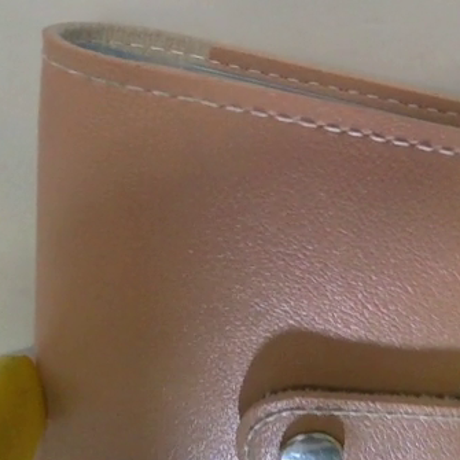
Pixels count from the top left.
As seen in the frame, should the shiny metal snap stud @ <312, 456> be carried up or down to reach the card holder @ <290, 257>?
up
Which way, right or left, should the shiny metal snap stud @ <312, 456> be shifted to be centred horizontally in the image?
left
